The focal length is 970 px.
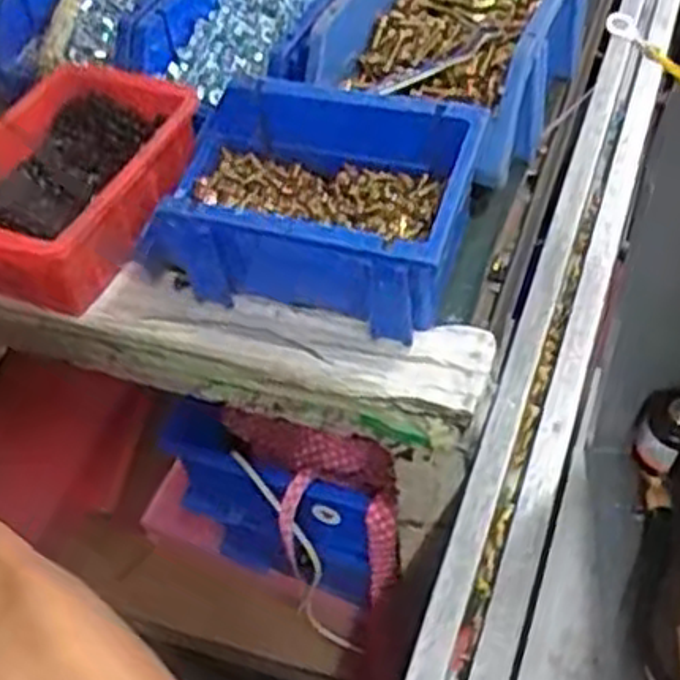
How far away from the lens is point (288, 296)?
0.487 m

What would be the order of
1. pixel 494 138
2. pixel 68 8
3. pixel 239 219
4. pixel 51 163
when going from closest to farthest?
pixel 239 219, pixel 494 138, pixel 51 163, pixel 68 8

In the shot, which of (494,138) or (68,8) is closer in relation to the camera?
(494,138)

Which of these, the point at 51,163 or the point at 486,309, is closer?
the point at 486,309

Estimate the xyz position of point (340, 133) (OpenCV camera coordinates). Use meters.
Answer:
(0.000, -0.108, 0.506)

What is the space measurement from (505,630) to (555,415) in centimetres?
11.3

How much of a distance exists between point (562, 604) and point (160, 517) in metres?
0.445

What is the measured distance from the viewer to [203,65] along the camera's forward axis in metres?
0.584

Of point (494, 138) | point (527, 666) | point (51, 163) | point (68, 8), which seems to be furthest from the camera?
point (68, 8)

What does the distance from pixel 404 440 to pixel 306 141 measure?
16.8 centimetres

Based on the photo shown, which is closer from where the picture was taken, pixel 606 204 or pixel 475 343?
pixel 475 343

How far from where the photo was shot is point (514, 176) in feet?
1.750

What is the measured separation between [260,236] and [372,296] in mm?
59

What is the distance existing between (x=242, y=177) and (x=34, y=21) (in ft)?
0.692

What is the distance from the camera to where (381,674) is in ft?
2.438

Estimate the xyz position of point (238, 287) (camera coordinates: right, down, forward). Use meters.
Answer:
(-0.051, -0.027, 0.490)

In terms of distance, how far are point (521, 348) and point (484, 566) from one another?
0.124m

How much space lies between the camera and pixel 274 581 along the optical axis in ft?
2.535

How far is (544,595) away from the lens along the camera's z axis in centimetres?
42.0

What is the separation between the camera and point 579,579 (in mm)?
423

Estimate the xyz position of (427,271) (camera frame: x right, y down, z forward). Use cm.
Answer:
(3.9, -3.0, 42.8)

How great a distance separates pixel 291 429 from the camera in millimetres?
685

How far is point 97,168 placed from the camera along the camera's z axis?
55.6 cm
